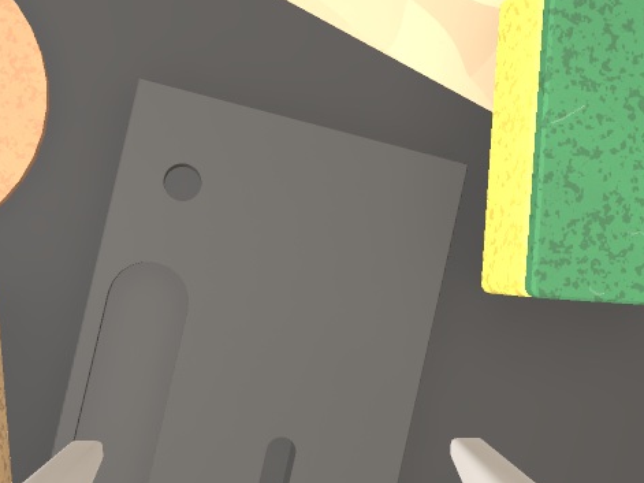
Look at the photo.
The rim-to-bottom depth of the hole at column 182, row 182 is 0.8 centimetres.
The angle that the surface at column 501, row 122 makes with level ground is 90°.
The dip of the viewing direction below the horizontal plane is 79°.
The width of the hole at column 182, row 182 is 1.2 centimetres.
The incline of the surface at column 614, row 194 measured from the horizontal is 0°.
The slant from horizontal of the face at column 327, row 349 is 0°.
